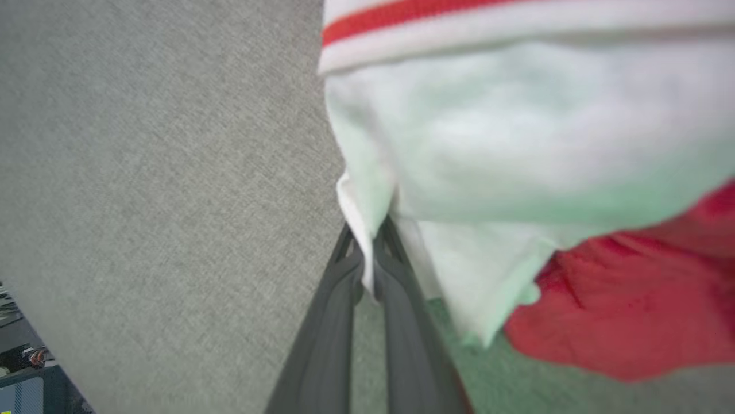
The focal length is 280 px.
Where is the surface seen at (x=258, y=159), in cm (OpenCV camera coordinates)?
(-4.2, -1.7, 10.8)

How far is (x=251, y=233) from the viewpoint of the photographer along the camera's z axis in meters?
0.106

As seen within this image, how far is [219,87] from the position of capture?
0.367ft

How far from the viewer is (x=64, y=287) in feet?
0.391

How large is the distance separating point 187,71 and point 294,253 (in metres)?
0.088

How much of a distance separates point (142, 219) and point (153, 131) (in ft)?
0.121

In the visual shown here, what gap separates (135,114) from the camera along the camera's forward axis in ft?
0.381

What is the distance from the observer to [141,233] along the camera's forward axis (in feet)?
0.371

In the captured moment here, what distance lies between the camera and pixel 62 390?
0.117 m

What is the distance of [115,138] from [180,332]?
8.7 centimetres

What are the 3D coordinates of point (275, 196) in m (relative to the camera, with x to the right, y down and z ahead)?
(-0.034, -0.003, 0.106)

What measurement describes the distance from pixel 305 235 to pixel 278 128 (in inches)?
1.67

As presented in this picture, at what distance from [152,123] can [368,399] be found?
13.8 centimetres

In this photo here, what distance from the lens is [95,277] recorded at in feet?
0.383

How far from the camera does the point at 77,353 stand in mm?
117

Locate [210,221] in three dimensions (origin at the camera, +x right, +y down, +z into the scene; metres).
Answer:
(-0.061, 0.007, 0.109)

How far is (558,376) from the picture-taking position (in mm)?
91

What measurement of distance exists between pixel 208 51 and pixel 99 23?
6.3 cm
